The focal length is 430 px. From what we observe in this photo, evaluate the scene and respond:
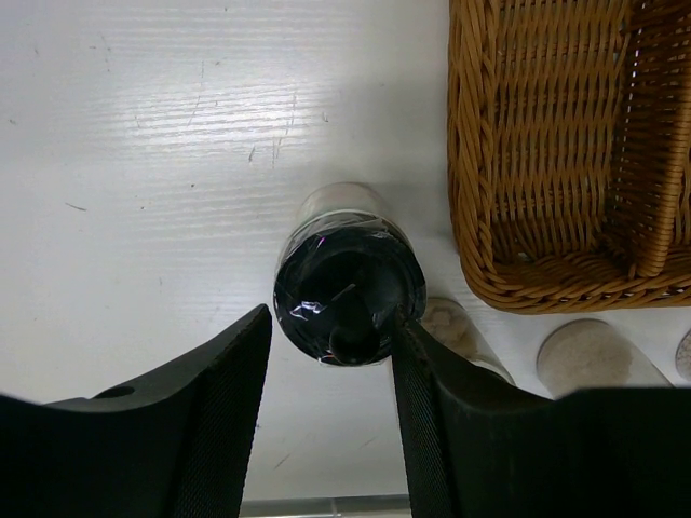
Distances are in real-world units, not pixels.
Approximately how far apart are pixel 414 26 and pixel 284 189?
0.12m

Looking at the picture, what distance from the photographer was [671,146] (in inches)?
7.97

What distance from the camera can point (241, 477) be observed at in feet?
0.36

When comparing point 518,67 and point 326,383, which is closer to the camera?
point 518,67

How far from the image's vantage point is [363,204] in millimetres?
201

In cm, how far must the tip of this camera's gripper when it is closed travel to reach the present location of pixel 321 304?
1.4

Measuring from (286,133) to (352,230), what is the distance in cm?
11.6

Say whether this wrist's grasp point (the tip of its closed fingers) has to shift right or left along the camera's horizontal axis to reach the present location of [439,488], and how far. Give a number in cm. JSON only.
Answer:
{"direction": "right", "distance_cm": 2.2}

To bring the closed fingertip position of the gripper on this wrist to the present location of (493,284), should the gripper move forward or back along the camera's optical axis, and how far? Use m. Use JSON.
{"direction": "forward", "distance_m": 0.069}

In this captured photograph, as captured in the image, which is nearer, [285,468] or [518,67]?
[518,67]

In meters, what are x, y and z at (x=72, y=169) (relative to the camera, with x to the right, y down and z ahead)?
(-0.166, -0.057, 0.255)

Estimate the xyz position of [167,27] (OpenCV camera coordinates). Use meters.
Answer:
(-0.098, -0.130, 0.232)

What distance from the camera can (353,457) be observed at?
0.33 metres

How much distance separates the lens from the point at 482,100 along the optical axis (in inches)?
7.60

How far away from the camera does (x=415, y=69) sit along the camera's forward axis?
0.24 m

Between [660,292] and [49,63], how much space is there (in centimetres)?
35.8

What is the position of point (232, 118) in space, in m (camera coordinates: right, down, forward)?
(-0.066, -0.085, 0.248)

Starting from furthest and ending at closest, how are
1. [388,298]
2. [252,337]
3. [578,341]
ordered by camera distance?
[578,341]
[388,298]
[252,337]

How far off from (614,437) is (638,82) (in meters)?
0.27

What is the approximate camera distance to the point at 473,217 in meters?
0.21

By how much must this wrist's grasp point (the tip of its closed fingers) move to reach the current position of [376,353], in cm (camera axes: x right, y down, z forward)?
(1.8, 1.9, 1.8)

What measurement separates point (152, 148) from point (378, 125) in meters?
0.14

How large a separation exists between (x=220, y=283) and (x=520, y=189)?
19.9 centimetres

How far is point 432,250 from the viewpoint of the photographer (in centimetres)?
27.6

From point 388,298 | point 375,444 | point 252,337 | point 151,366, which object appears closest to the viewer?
point 252,337

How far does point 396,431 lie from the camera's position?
0.32 meters

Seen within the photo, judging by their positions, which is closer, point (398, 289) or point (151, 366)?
point (398, 289)
